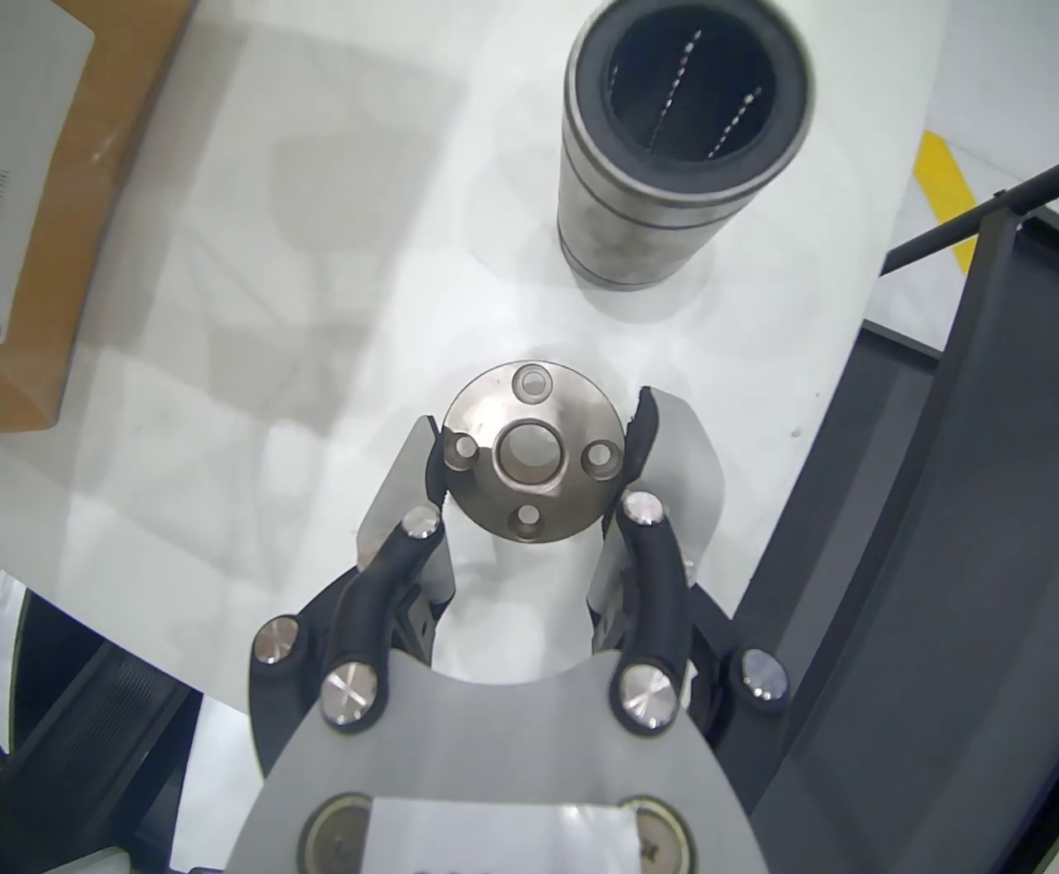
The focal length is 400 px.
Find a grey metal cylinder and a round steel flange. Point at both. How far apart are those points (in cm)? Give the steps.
Grey metal cylinder: pixel (684, 140), depth ≈ 10.8 cm
Round steel flange: pixel (534, 453), depth ≈ 11.3 cm
Gap across the image ≈ 10.1 cm
Depth gap = 11.3 − 10.8 = 0.5 cm
Distance = √(gap across the image² + depth gap²) = √(10.1² + 0.5²) = 10.1 cm
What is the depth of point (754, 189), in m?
0.076
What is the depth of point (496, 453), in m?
0.113
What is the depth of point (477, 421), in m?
0.114
